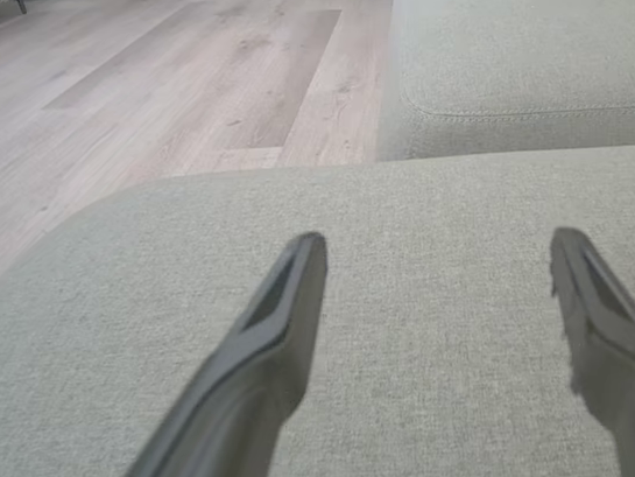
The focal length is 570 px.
**I'd like the distance from the camera to the surface at (446, 78). (in inches)**
23.2

**Now find how far the surface at (112, 186) is from the pale wooden floor seen at (37, 81). (in inches)**
34.6

**How far does the camera sit from the pale wooden floor seen at (37, 81)? (in inches)**
75.1

**Estimate depth: the surface at (464, 196). (in inches)**
13.6

**What's the range from the camera to the surface at (277, 328)? (in inches)**
3.3

